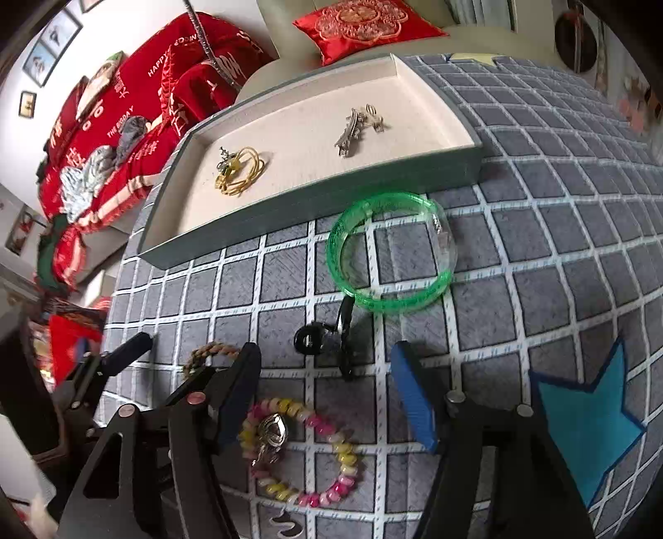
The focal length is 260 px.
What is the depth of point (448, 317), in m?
0.12
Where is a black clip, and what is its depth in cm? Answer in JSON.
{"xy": [318, 337], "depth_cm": 12.3}
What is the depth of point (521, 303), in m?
0.11
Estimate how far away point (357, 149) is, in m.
0.18
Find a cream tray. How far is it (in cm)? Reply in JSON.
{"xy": [180, 225], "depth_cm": 23.5}
